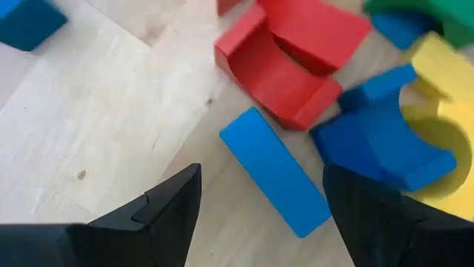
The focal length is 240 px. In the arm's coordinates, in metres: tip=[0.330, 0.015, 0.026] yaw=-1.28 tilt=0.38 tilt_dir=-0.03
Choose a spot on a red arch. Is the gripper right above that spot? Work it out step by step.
Red arch: pixel (290, 65)
Going straight down, the gripper lands at: (254, 172)
Gap right in the image ~ 0.019 m
Gap up in the image ~ 0.057 m
Image right, in the arm's axes = (cos(yaw), sin(yaw)) = (cos(-1.28), sin(-1.28)) = (0.287, -0.958)
Image up, in the arm's axes = (-sin(yaw), cos(yaw)) = (0.958, 0.287)
Move = gap right * image right + gap up * image up = 0.019 * (0.287, -0.958) + 0.057 * (0.958, 0.287) = (0.060, -0.002) m
Target = tip + move = (0.330, 0.015) + (0.060, -0.002) = (0.390, 0.013) m
Length of the move = sqrt(0.060**2 + (-0.002)**2) = 0.060 m
Lined up (within 0.02 m)? 0.060 >= 0.02, so no
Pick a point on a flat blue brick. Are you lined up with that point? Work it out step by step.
Flat blue brick: pixel (276, 172)
Going straight down, the gripper lands at: (254, 172)
Gap right in the image ~ 0.012 m
Gap up in the image ~ 0.001 m
Image right, in the arm's axes = (cos(yaw), sin(yaw)) = (cos(-1.28), sin(-1.28)) = (0.287, -0.958)
Image up, in the arm's axes = (-sin(yaw), cos(yaw)) = (0.958, 0.287)
Move = gap right * image right + gap up * image up = 0.012 * (0.287, -0.958) + 0.001 * (0.958, 0.287) = (0.004, -0.011) m
Target = tip + move = (0.330, 0.015) + (0.004, -0.011) = (0.334, 0.004) m
Length of the move = sqrt(0.004**2 + (-0.011)**2) = 0.012 m
Lined up (within 0.02 m)? 0.012 < 0.02, so yes
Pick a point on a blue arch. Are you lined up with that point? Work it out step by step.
Blue arch: pixel (382, 144)
Going straight down, the gripper lands at: (254, 172)
Gap right in the image ~ 0.072 m
Gap up in the image ~ 0.015 m
Image right, in the arm's axes = (cos(yaw), sin(yaw)) = (cos(-1.28), sin(-1.28)) = (0.287, -0.958)
Image up, in the arm's axes = (-sin(yaw), cos(yaw)) = (0.958, 0.287)
Move = gap right * image right + gap up * image up = 0.072 * (0.287, -0.958) + 0.015 * (0.958, 0.287) = (0.035, -0.065) m
Target = tip + move = (0.330, 0.015) + (0.035, -0.065) = (0.365, -0.050) m
Length of the move = sqrt(0.035**2 + (-0.065)**2) = 0.074 m
Lined up (within 0.02 m)? 0.074 >= 0.02, so no
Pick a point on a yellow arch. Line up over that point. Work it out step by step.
Yellow arch: pixel (437, 112)
Going straight down, the gripper lands at: (254, 172)
Gap right in the image ~ 0.091 m
Gap up in the image ~ 0.031 m
Image right, in the arm's axes = (cos(yaw), sin(yaw)) = (cos(-1.28), sin(-1.28)) = (0.287, -0.958)
Image up, in the arm's axes = (-sin(yaw), cos(yaw)) = (0.958, 0.287)
Move = gap right * image right + gap up * image up = 0.091 * (0.287, -0.958) + 0.031 * (0.958, 0.287) = (0.056, -0.078) m
Target = tip + move = (0.330, 0.015) + (0.056, -0.078) = (0.386, -0.063) m
Length of the move = sqrt(0.056**2 + (-0.078)**2) = 0.096 m
Lined up before moving (within 0.02 m)? 0.096 >= 0.02, so no
